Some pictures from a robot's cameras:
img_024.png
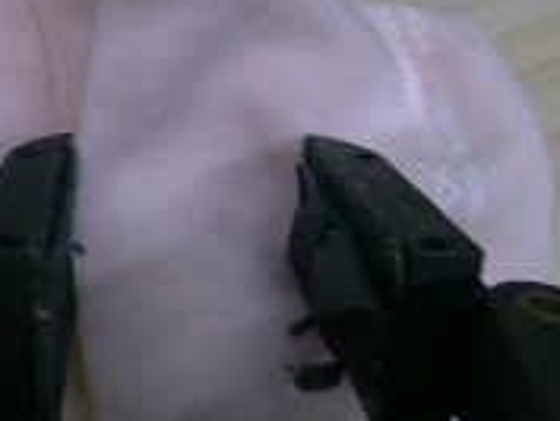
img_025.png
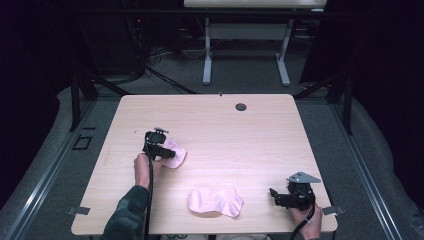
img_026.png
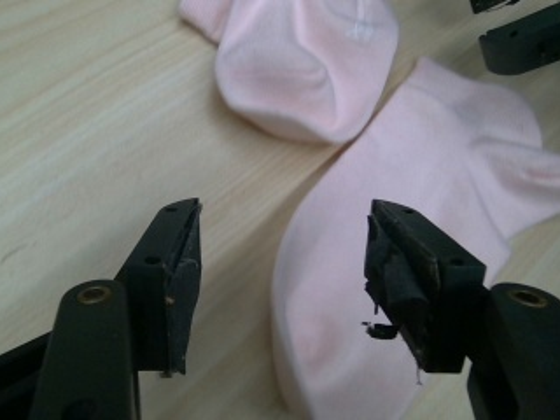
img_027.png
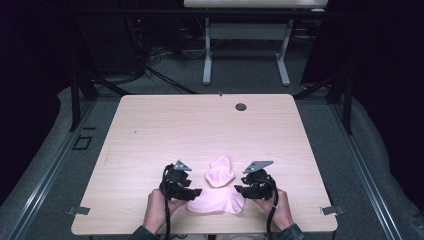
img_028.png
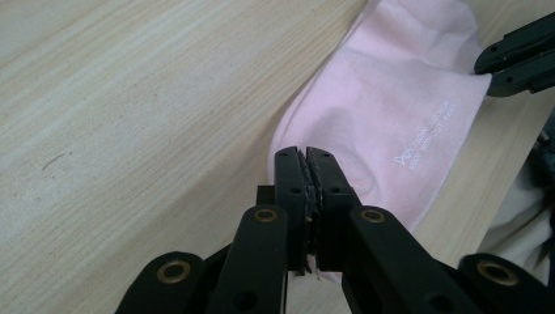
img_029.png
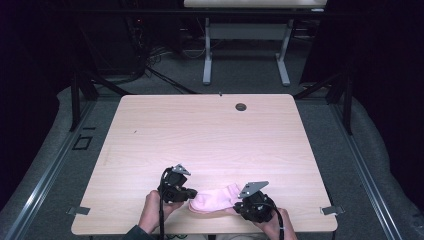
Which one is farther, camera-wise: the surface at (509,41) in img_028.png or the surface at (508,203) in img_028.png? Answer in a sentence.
Of the surface at (509,41) in img_028.png and the surface at (508,203) in img_028.png, the one with the larger depth is the surface at (508,203) in img_028.png.
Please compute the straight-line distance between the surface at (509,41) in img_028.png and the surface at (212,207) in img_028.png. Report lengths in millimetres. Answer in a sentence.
The straight-line distance between the surface at (509,41) in img_028.png and the surface at (212,207) in img_028.png is 175 millimeters.
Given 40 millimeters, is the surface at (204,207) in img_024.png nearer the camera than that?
no
